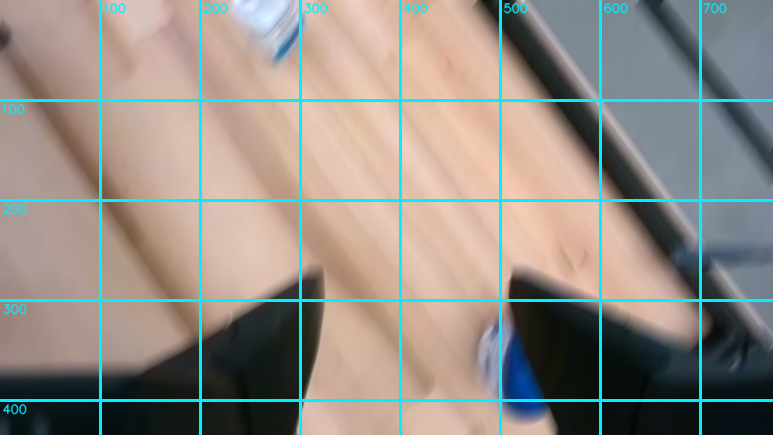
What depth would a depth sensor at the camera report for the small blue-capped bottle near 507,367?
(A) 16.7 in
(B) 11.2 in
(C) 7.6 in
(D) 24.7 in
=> (B) 11.2 in
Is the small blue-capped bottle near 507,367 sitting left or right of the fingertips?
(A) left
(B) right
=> (B) right
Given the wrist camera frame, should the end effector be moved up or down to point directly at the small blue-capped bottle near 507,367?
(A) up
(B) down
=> (B) down
